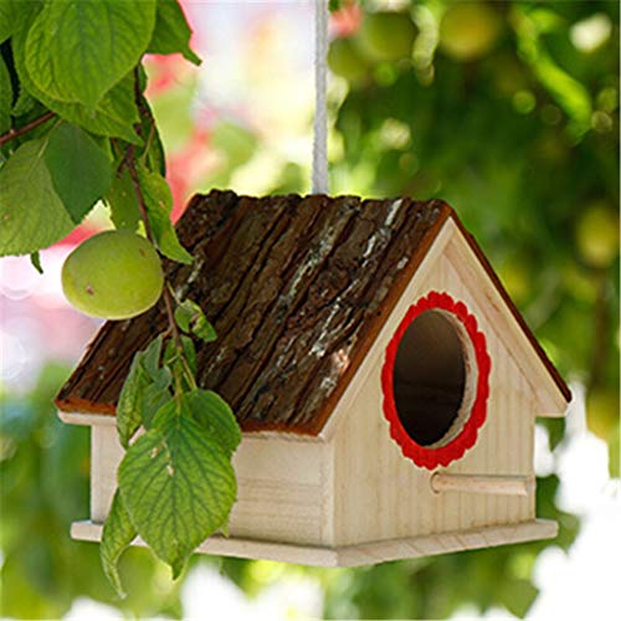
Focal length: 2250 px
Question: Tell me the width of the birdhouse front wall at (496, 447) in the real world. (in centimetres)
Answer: Somewhere near 11.2 centimetres.

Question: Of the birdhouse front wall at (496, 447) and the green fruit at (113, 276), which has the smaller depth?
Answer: That's the green fruit.

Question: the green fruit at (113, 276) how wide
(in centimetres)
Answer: Looks like 3.6 centimetres.

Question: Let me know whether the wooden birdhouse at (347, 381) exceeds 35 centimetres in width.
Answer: no

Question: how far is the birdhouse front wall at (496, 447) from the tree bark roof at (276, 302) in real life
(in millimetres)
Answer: I get 138 millimetres.

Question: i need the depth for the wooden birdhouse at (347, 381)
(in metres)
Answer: About 0.857 metres.

